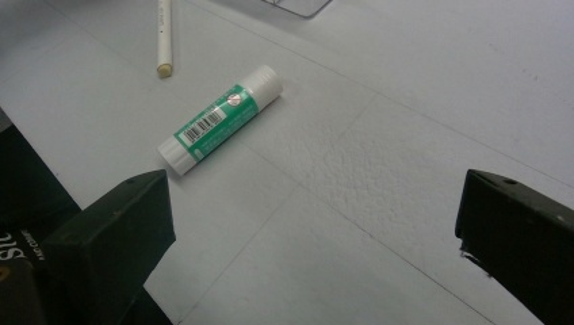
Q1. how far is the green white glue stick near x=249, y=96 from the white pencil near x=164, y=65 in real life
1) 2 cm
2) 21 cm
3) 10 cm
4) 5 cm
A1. 3

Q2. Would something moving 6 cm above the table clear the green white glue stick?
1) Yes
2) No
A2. 1

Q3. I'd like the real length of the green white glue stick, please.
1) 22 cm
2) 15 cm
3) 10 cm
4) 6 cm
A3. 3

